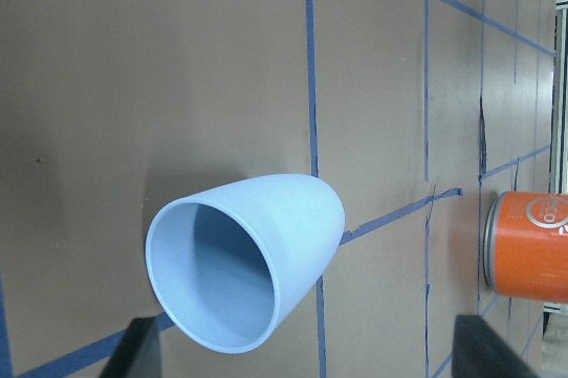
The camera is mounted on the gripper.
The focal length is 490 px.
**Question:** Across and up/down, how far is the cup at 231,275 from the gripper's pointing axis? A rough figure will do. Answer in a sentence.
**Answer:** To line the gripper up with the cup at 231,275 in its own frame, it should move 1 in left and 1 in down.

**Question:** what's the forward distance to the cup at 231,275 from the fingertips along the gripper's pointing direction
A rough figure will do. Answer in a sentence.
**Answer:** Depth-wise, along the approach, the cup at 231,275 lies in front of the fingers by 5 in.

